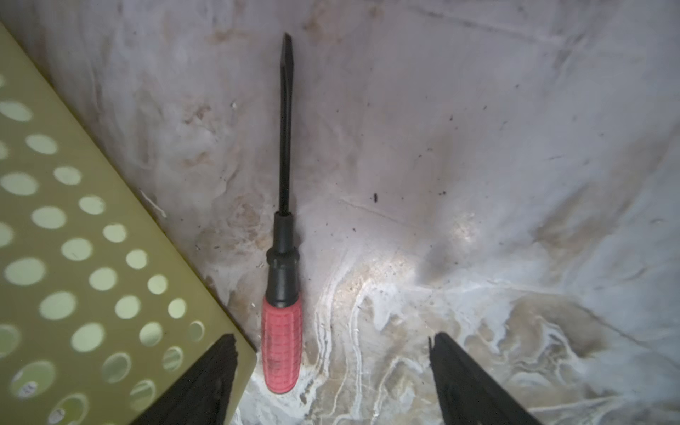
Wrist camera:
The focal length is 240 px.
the screwdriver at x=282, y=345 approach depth from the jaw tips	1.6 centimetres.
left or right from the jaws to the screwdriver at x=282, y=345	Left.
